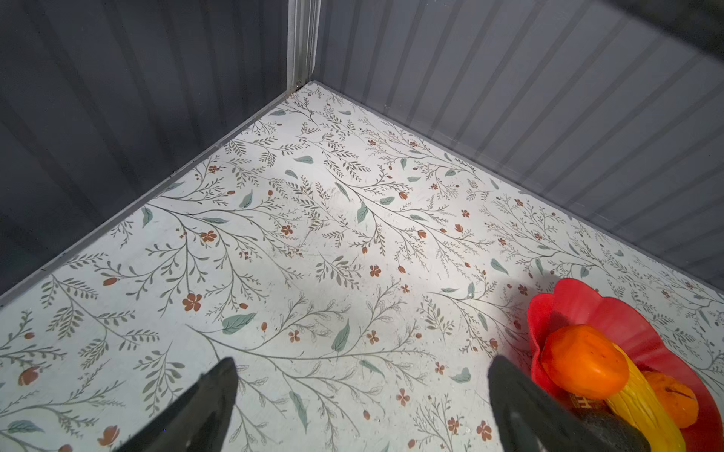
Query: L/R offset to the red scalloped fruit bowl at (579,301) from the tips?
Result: Something like 0.305 m right.
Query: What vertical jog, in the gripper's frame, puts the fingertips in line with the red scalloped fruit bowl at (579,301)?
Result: Move 0.158 m down.
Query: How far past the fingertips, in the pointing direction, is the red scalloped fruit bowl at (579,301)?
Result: About 0.206 m.
